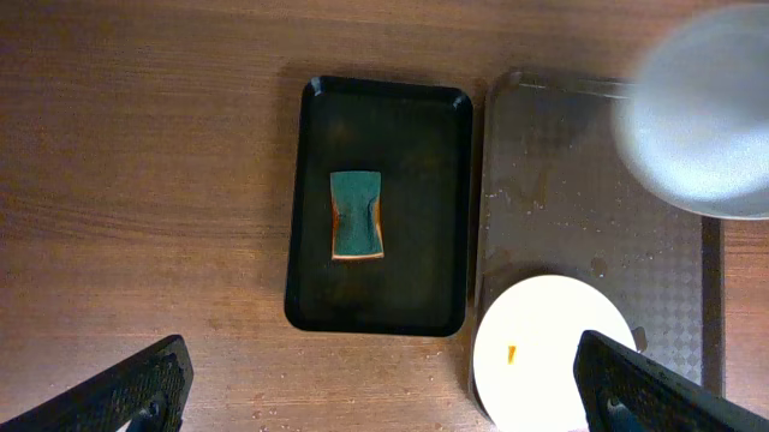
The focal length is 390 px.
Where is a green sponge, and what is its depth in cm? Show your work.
Location: (356, 244)
Endpoints: (356, 172), (357, 258)
Apparent size = sqrt((357 - 356)**2 + (258 - 172)**2) = 86 px
Actual size ~ 9.3 cm
Distance = focal length * actual size / apparent size = 390 * 9.3 / 86 = 42.2 cm
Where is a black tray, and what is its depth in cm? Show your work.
Location: (391, 127)
Endpoints: (375, 331), (396, 84)
Apparent size = sqrt((396 - 375)**2 + (331 - 84)**2) = 248 px
Actual size ~ 27.9 cm
Distance = focal length * actual size / apparent size = 390 * 27.9 / 248 = 43.9 cm
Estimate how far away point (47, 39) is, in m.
0.44
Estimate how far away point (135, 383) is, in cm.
7.5
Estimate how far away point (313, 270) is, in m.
0.44
